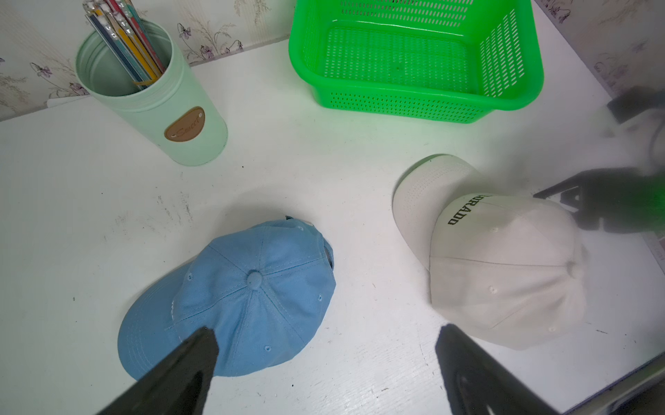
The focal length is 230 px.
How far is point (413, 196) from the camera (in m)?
0.39
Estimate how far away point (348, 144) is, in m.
0.41
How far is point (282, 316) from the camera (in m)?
0.24
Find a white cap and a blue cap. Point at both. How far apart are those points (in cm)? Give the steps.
White cap: at (503, 266), depth ≈ 25.8 cm
Blue cap: at (251, 298), depth ≈ 23.1 cm
Gap in the image plane ≈ 27.1 cm
Depth gap = 25.8 − 23.1 = 2.7 cm
Distance = √(gap in the image plane² + depth gap²) = √(27.1² + 2.7²) = 27.2 cm
